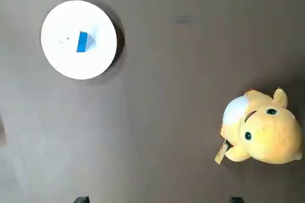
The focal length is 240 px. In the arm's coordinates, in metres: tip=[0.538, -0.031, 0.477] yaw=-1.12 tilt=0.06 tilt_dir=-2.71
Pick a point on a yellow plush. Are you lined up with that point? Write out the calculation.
Yellow plush: pixel (263, 129)
Spot straight below the gripper: (172, 105)
Gap right in the picture ≈ 0.159 m
Gap up in the picture ≈ -0.015 m
Picture right, in the arm's axes = (cos(yaw), sin(yaw)) = (cos(-1.12), sin(-1.12)) = (0.436, -0.900)
Picture up, in the arm's axes = (-sin(yaw), cos(yaw)) = (0.900, 0.436)
Move = gap right · picture right + gap up · picture up = 0.159 · (0.436, -0.900) + (-0.015) · (0.900, 0.436) = (0.056, -0.150) m
Target = tip + move = (0.538, -0.031) + (0.056, -0.150) = (0.594, -0.181) m
Length of the move = √(0.056² + (-0.150)²) = 0.160 m
Lined up (within 0.02 m)? 0.160 ≥ 0.02, so no
